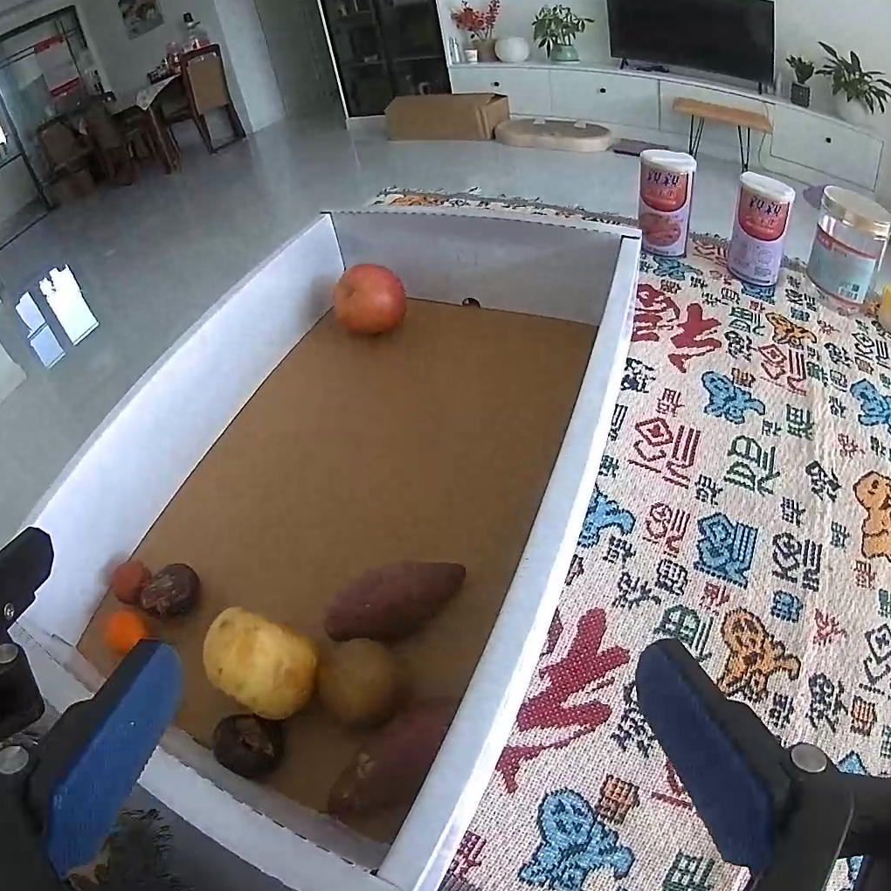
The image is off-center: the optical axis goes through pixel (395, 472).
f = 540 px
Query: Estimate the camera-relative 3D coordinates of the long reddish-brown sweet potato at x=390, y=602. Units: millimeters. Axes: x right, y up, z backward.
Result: (-9, -64, -297)
